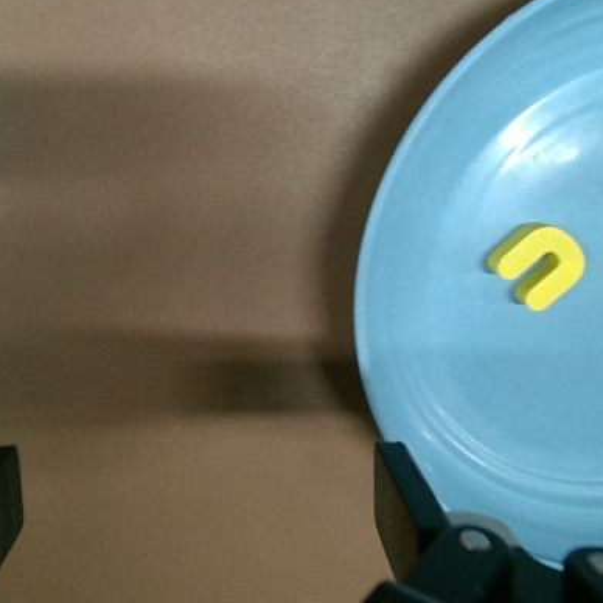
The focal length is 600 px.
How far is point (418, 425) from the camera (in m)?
0.19
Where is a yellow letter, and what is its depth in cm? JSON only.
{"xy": [538, 264], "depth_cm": 19.2}
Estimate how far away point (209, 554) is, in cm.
21.8
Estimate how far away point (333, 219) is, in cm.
19.2
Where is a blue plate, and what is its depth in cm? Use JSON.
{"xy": [468, 372], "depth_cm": 19.9}
